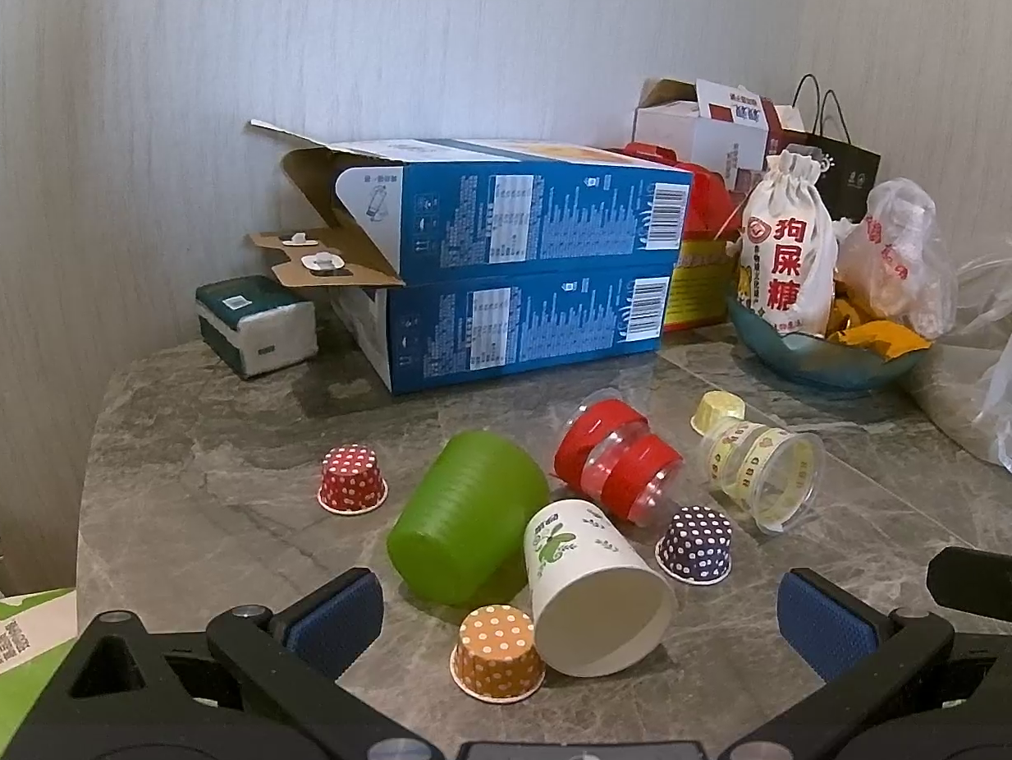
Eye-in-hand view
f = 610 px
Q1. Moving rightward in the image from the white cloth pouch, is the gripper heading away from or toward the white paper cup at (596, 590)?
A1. away from

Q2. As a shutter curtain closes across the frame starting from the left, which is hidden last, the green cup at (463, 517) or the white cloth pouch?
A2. the white cloth pouch

